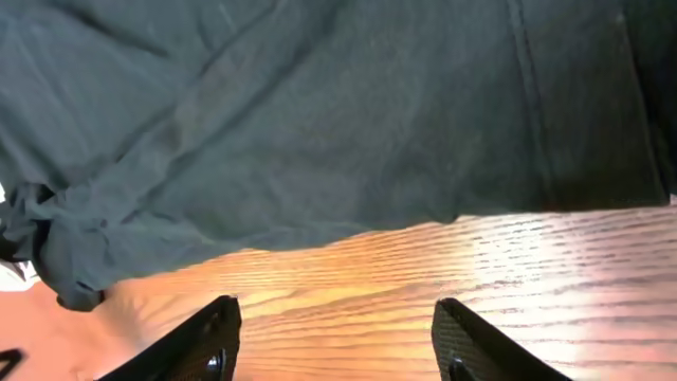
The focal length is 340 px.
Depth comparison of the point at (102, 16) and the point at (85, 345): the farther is the point at (85, 345).
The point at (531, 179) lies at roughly 5 inches from the camera.
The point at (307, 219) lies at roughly 7 inches from the camera.
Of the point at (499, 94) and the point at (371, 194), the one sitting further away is the point at (371, 194).
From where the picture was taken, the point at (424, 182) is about 6 inches away.
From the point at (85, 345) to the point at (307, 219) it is 31 inches.
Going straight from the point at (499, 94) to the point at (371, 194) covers 3 inches.
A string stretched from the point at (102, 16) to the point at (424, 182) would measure 9 inches.
